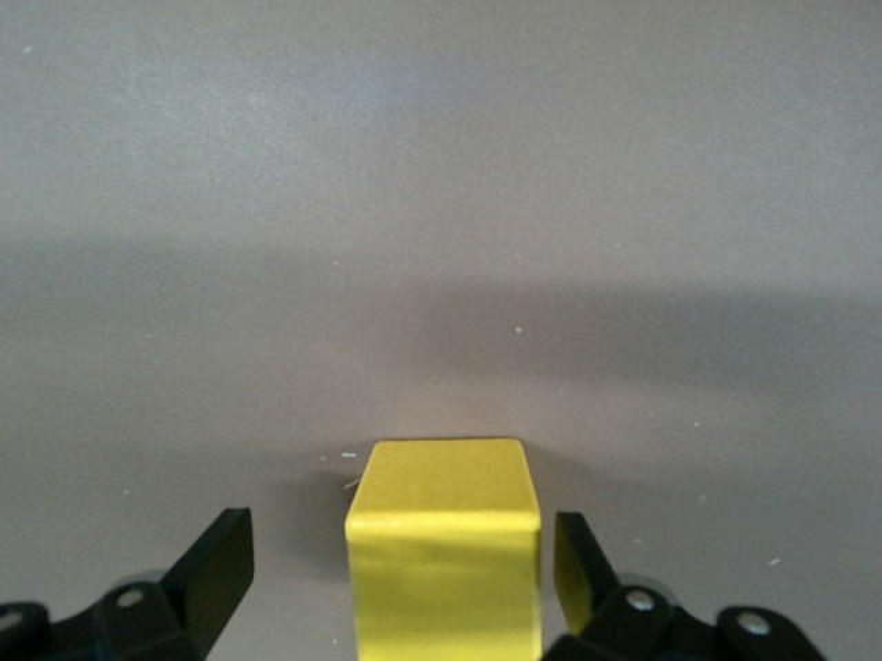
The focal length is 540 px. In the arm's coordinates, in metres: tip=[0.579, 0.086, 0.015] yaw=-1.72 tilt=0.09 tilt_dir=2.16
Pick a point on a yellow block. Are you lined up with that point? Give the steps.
Yellow block: pixel (441, 551)
Where the gripper would land: (409, 526)
Error right in the image ≈ 0.012 m
Error up in the image ≈ 0.009 m (measured in the arm's xy plane; from this camera angle, the point appears below the landing spot)
Image right, in the arm's axes = (cos(yaw), sin(yaw)) = (cos(-1.72), sin(-1.72)) = (-0.149, -0.989)
Image up, in the arm's axes = (-sin(yaw), cos(yaw)) = (0.989, -0.149)
Move = error right × image right + error up × image up = 0.012 × (-0.149, -0.989) + 0.009 × (0.989, -0.149) = (0.007, -0.013) m
Goal = tip + move = (0.579, 0.086) + (0.007, -0.013) = (0.586, 0.073) m
Length of the move = √(0.007² + (-0.013)²) = 0.015 m
Lined up (within 0.02 m)? 0.015 < 0.02, so yes
